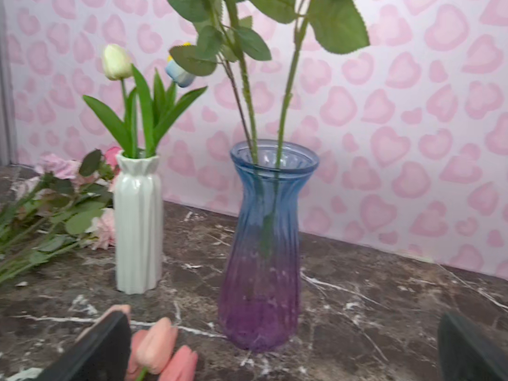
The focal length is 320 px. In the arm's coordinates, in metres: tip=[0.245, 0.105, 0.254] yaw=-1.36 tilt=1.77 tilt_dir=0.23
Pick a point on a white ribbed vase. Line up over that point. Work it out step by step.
White ribbed vase: at (139, 188)
Spot straight below the gripper: below the image
Error right in the image ≈ -0.176 m
Error up in the image ≈ 0.293 m
Image right, in the arm's axes = (cos(yaw), sin(yaw)) = (cos(-1.36), sin(-1.36)) = (0.209, -0.978)
Image up, in the arm's axes = (-sin(yaw), cos(yaw)) = (0.978, 0.209)
Move = error right × image right + error up × image up = -0.176 × (0.209, -0.978) + 0.293 × (0.978, 0.209) = (0.250, 0.233) m
Goal = tip + move = (0.245, 0.105) + (0.250, 0.233) = (0.495, 0.338) m
Distance to move = √(0.250² + 0.233²) = 0.342 m
Lined up before the move (within 0.02 m)? 0.342 ≥ 0.02, so no
